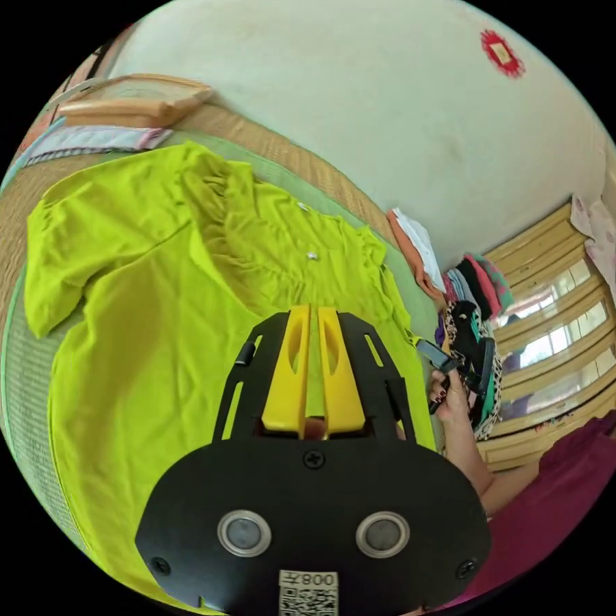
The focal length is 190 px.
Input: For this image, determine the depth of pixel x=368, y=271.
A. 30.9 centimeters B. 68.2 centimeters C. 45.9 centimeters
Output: C
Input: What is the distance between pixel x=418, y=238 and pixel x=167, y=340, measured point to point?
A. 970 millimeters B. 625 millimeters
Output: A
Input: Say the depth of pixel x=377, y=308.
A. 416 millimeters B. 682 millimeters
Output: A
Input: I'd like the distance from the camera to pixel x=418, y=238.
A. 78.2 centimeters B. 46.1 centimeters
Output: A
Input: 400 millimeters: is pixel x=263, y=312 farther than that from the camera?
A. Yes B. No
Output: B
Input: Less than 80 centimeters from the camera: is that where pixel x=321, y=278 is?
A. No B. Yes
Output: B
